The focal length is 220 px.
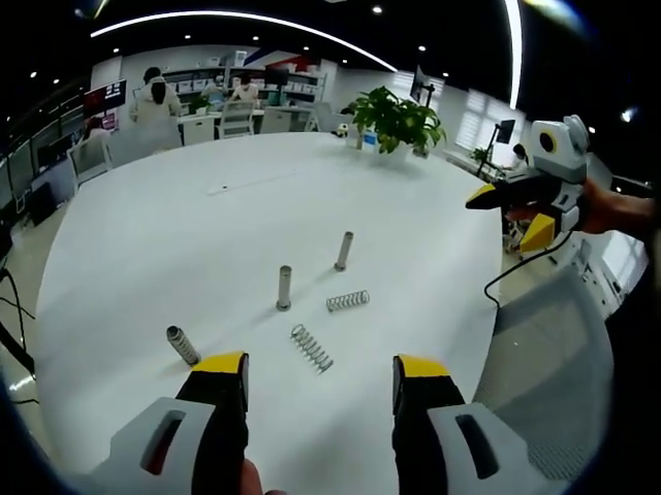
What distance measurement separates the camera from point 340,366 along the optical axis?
0.644ft

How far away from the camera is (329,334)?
0.224 meters

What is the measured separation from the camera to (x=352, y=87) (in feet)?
16.930

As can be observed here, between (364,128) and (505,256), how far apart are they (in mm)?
2697

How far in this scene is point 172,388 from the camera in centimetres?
14.0

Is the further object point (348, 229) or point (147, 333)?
point (348, 229)

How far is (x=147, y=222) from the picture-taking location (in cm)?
31.2

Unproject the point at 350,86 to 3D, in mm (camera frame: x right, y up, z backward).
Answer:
(780, 5287, -5186)

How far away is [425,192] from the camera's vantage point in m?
0.665

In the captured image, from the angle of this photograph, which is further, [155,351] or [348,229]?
[348,229]

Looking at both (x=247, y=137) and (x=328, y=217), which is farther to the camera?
(x=247, y=137)

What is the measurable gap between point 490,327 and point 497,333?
35mm

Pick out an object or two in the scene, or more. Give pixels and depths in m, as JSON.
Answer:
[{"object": "fitted spring", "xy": [184, 347], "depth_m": 0.141}]

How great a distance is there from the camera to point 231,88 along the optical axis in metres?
3.684

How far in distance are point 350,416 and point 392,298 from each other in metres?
0.163

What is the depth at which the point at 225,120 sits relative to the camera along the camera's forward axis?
2.211 metres

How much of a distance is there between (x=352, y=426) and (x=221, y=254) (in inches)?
10.59

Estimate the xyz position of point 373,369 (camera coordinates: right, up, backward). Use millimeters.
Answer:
(49, -114, -197)
